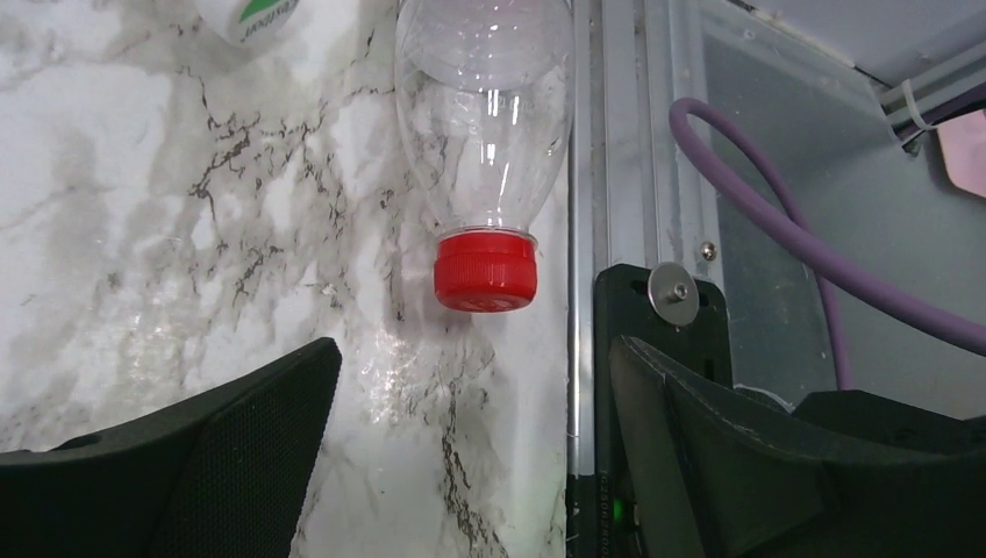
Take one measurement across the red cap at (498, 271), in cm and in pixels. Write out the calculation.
Actual size ≈ 3.1 cm
Edge pixels: (434, 271), (536, 271)
Size in pixels = 536 − 434 = 102 px
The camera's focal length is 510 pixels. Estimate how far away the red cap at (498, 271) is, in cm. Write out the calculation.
Depth = focal length × actual size ÷ size in pixels = 510 × 3.1 ÷ 102 = 15.5 cm
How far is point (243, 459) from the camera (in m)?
0.092
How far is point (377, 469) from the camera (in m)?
0.162
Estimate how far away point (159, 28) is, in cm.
16.5
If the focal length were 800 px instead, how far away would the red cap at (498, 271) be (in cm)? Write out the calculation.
Depth = focal length × actual size ÷ size in pixels = 800 × 3.1 ÷ 102 = 24.3 cm
